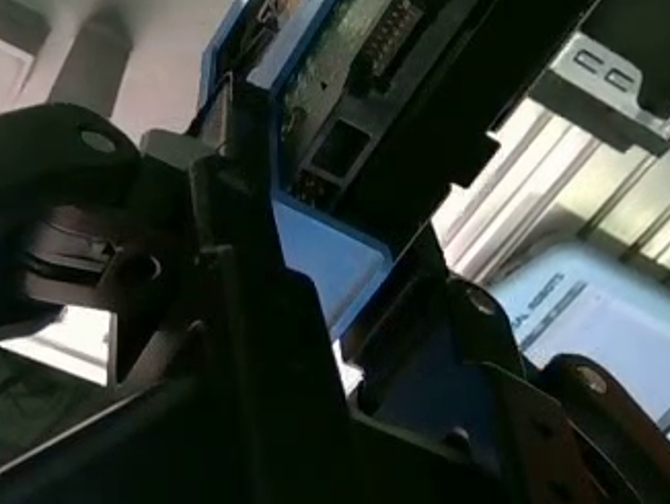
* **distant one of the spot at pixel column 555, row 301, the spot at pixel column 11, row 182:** the spot at pixel column 555, row 301
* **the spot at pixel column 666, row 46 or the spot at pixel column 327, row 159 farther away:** the spot at pixel column 666, row 46
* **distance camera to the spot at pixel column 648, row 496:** 113 mm
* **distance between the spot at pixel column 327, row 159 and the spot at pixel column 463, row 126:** 22 mm
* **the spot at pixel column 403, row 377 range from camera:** 129 mm
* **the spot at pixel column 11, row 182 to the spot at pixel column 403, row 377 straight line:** 66 mm
